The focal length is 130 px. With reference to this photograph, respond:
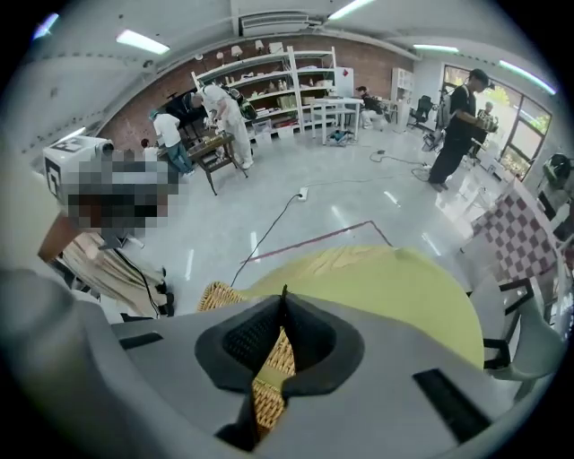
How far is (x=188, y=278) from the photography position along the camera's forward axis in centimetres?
114.4

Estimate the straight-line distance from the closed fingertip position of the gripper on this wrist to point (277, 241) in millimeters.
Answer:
1124

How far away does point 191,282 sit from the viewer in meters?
1.111

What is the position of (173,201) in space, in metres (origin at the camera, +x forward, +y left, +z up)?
(2.148, 2.120, 0.481)

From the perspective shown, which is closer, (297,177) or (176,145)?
(297,177)

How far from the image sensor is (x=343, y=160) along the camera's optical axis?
1888 millimetres

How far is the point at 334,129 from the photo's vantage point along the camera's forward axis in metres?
2.848

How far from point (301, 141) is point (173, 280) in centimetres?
325.6

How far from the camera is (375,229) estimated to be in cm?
110.2

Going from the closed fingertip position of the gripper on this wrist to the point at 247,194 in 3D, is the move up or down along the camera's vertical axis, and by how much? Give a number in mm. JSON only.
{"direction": "up", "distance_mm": 471}

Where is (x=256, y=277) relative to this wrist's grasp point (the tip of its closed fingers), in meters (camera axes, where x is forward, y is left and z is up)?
(0.949, 0.217, -0.365)

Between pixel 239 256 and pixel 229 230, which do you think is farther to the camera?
pixel 229 230

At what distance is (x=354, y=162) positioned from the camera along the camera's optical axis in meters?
1.822

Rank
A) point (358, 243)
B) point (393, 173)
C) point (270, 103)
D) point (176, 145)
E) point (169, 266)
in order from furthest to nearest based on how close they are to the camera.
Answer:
point (270, 103)
point (176, 145)
point (393, 173)
point (169, 266)
point (358, 243)

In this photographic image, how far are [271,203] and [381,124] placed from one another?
4081 millimetres

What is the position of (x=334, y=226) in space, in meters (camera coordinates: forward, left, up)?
(1.211, -0.468, 0.000)

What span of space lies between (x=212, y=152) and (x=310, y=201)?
3.179m

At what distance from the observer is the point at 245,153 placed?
207.7 cm

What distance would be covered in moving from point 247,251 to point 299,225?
21.26 inches

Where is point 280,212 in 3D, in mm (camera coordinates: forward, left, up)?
(1444, 45, 155)

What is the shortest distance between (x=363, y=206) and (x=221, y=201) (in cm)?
178.5

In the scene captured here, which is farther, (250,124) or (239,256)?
(250,124)

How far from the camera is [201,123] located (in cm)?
263.6

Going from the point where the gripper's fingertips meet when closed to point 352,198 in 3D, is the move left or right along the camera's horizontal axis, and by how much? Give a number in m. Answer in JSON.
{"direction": "right", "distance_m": 0.749}

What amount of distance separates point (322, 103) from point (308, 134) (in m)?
1.086

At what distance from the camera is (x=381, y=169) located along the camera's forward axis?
1625 mm

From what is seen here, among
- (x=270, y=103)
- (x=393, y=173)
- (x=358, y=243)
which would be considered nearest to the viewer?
(x=358, y=243)
